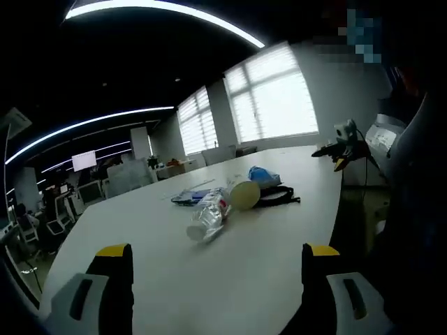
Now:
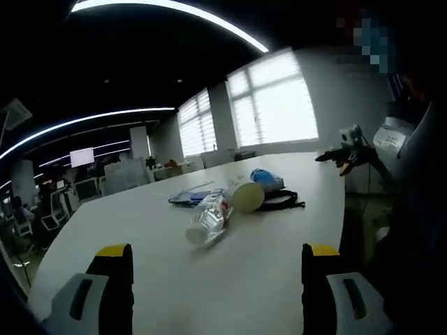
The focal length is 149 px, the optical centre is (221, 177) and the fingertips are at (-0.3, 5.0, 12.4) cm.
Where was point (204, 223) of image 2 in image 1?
[203, 220]
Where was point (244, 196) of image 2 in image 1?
[241, 194]
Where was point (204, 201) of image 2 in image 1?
[203, 199]
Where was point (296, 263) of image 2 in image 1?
[294, 260]
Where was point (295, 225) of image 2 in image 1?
[291, 220]
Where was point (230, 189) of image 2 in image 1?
[228, 187]
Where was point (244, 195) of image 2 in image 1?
[240, 193]
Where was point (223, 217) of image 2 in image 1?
[222, 214]
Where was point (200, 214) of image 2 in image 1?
[200, 212]
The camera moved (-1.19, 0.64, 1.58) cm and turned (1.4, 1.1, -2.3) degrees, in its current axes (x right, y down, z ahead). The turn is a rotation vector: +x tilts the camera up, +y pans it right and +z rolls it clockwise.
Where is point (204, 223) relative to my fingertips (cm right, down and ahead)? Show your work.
Same point in image 1: (203, 220)
Lens distortion: small
Without the rotation = (203, 220) rotated by (-1.4, -1.1, 2.3) degrees = (198, 223)
Parallax in x = 198 − 204 = -6 px, too small to triangulate
Depth by eye ≈ 22.2 cm
Right of the camera ≈ -2.6 cm
Down from the camera ≈ 7.1 cm
From the fingertips = (right, down, depth) − fingertips = (-2.6, 7.1, 22.2) − (-0.3, 5.0, 12.4) = (-2.3, 2.1, 9.8) cm
Would closing now pinch that exact spot? no
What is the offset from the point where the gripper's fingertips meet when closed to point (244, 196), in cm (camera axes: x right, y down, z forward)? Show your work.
Same point in image 1: (241, 194)
Lens distortion: small
Without the rotation = (241, 194) rotated by (-1.4, -1.1, 2.3) degrees = (237, 198)
Parallax in x = 237 − 244 = -7 px, too small to triangulate
Depth by eye ≈ 29.5 cm
Right of the camera ≈ 4.8 cm
Down from the camera ≈ 3.9 cm
From the fingertips = (right, down, depth) − fingertips = (4.8, 3.9, 29.5) − (-0.3, 5.0, 12.4) = (5.1, -1.1, 17.1) cm
Would closing now pinch that exact spot? no
